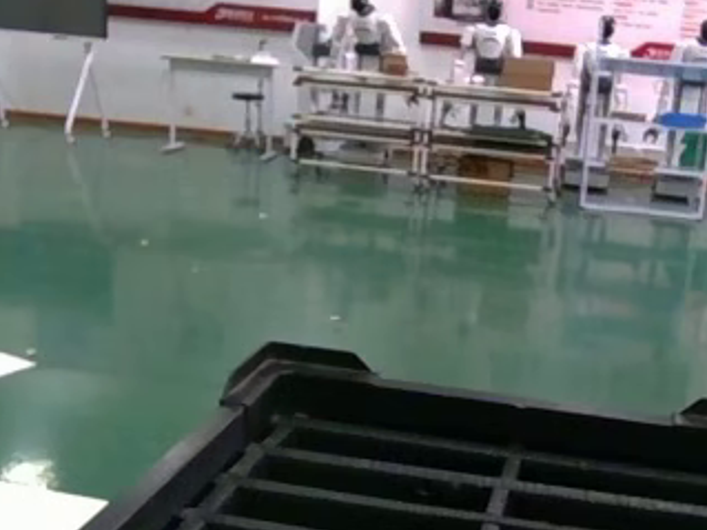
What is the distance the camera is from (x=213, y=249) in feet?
14.07

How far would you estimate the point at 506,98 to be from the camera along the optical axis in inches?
233.45

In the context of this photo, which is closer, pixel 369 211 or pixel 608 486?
pixel 608 486

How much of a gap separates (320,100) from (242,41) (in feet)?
2.42

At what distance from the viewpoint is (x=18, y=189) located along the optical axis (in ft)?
17.43

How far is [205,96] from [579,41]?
2791 mm

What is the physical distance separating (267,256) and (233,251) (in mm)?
171

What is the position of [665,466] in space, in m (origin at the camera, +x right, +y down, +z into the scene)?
(0.184, 0.119, 0.487)

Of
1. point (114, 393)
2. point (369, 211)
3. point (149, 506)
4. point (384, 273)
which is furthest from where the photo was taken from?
point (369, 211)

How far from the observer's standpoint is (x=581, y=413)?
50.1cm

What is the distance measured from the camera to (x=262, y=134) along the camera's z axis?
21.952ft

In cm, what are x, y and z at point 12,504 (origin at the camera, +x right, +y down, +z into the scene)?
(-25.4, 18.1, 67.8)

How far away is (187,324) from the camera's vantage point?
326.3 cm

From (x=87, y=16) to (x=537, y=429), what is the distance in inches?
258.89

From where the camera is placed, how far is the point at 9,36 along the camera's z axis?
22.793 feet

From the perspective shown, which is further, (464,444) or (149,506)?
(464,444)

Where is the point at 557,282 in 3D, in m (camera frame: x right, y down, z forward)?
(0.975, 0.085, 4.081)

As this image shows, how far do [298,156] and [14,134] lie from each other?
7.361 ft

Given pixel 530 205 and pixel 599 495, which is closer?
pixel 599 495

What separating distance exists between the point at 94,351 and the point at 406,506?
2691mm

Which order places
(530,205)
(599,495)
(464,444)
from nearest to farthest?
(599,495) < (464,444) < (530,205)

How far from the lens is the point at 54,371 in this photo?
110.13 inches

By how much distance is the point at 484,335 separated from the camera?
3.32 m
